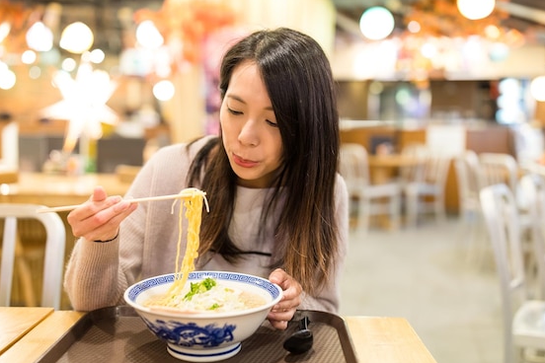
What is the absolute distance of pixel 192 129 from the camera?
728 centimetres

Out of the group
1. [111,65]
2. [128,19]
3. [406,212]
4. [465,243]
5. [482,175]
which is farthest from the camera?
[111,65]

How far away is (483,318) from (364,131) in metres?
5.32

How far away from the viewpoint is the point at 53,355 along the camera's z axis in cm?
96

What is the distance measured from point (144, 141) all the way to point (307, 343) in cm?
366

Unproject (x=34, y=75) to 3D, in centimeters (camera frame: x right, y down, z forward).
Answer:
(-607, -270, 1477)

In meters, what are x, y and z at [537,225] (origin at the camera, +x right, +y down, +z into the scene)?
(1.21, 0.20, 2.66)

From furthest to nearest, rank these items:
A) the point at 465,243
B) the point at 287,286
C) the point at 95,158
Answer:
1. the point at 465,243
2. the point at 95,158
3. the point at 287,286

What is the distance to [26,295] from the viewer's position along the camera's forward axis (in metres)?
3.55

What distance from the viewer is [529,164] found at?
18.6 feet

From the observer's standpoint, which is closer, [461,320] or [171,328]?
[171,328]

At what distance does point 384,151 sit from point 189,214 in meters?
7.29

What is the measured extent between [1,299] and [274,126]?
0.97m

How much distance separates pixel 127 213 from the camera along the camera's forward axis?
42.9 inches

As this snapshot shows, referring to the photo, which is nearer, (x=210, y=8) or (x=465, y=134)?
(x=210, y=8)

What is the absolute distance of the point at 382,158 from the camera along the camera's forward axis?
25.7 feet

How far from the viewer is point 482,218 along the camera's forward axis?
659 cm

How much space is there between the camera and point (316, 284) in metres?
1.42

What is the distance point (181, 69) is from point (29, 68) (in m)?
9.50

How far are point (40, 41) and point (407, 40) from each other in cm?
765

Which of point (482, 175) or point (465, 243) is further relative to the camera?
point (465, 243)

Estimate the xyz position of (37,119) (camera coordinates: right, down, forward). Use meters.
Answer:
(-5.16, -1.35, 12.72)

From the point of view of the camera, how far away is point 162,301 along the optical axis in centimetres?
107
